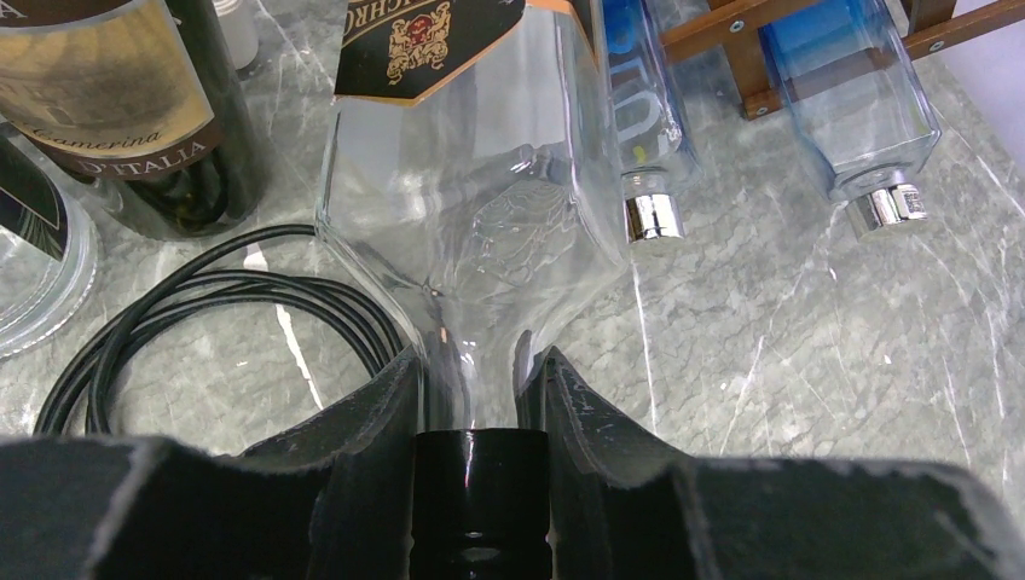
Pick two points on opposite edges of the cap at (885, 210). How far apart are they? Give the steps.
Physical size ~ 2.3 cm
Opposite edges: (881, 190), (891, 231)
Size in pixels = sqrt((891 - 881)**2 + (231 - 190)**2) = 42 px
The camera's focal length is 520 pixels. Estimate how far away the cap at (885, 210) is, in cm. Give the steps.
Distance from the camera = focal length * physical size / size in pixels = 520 * 2.3 / 42 = 28.5 cm
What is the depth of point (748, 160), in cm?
37.3
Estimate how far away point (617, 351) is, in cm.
30.0
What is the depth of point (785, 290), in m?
0.346
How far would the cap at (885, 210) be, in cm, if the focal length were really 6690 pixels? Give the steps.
Distance from the camera = focal length * physical size / size in pixels = 6690 * 2.3 / 42 = 366.4 cm
